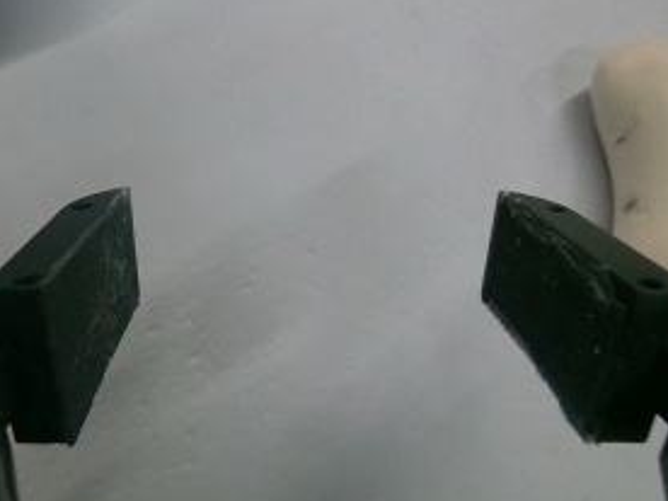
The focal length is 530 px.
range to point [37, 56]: 140 mm
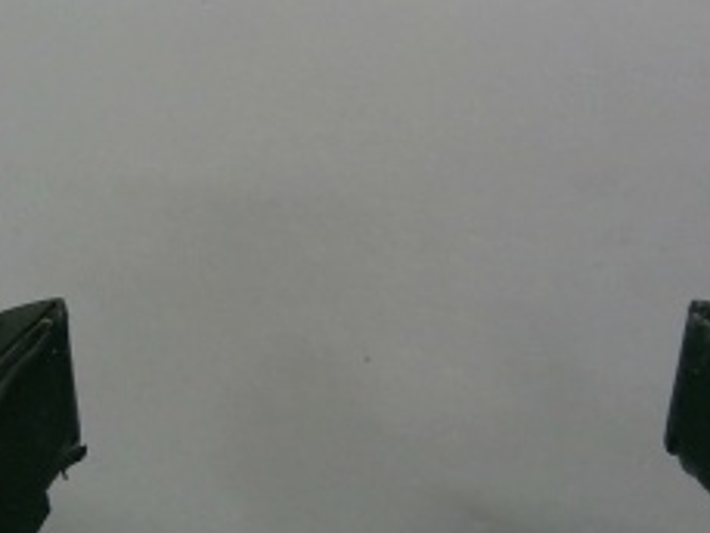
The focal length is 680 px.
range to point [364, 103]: 194 mm
